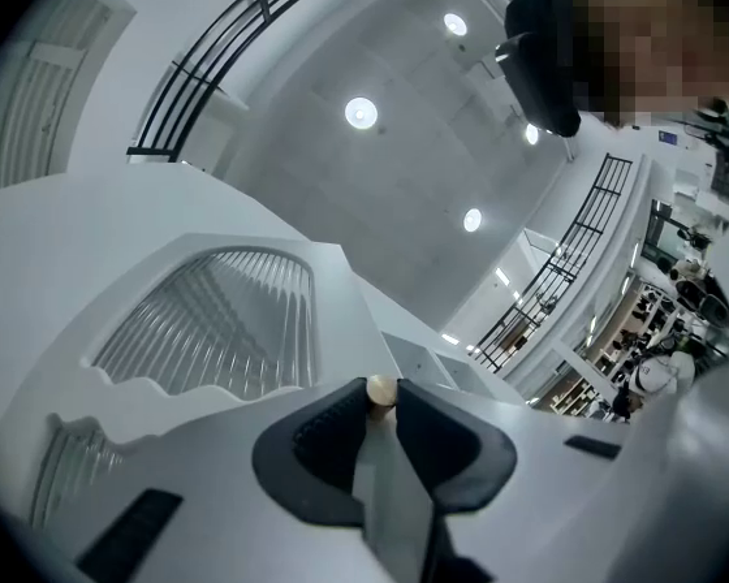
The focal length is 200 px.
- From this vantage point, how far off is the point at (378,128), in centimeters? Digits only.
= 336
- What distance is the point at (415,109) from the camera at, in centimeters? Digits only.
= 320
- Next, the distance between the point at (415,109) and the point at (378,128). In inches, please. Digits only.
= 38
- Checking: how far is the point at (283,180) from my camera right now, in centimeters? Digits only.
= 361
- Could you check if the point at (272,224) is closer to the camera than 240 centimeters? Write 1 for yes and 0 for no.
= 1
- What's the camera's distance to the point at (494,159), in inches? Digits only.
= 154
